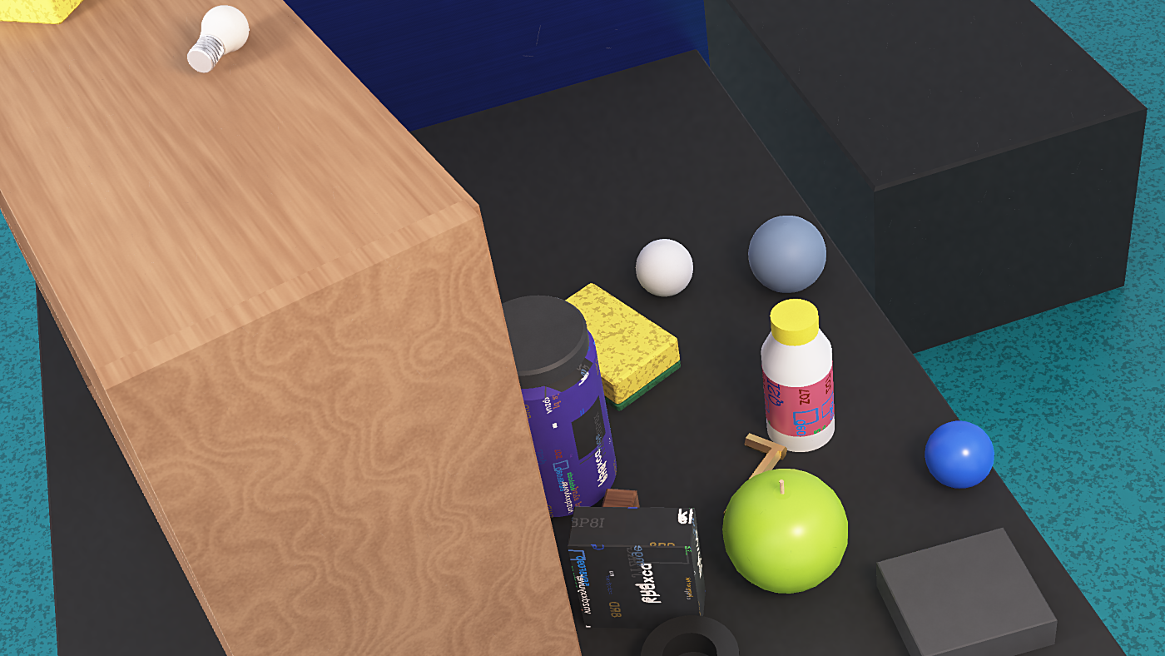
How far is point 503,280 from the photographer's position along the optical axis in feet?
3.972

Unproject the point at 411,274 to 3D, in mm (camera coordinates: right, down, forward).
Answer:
(-72, -23, 655)

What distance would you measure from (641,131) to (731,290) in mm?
224

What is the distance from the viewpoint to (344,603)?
0.745 metres

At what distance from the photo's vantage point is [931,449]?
0.983 m

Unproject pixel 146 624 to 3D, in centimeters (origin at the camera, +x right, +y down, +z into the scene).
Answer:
(-28.1, 19.1, 100.7)

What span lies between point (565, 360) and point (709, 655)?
195 mm

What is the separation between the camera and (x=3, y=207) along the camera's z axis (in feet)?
3.380

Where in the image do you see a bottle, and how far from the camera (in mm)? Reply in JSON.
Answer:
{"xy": [798, 378], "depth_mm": 993}

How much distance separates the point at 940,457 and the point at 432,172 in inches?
17.21

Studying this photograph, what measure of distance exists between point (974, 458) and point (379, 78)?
0.627 m

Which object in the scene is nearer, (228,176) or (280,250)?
(280,250)

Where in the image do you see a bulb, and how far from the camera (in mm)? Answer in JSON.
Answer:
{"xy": [218, 37], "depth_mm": 763}

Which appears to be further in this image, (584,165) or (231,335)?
(584,165)

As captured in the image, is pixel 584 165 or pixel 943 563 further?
pixel 584 165

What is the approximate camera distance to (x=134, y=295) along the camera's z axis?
2.129ft

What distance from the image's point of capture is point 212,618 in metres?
0.985

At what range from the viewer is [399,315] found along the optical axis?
66.4cm

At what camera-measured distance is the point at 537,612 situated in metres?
0.826
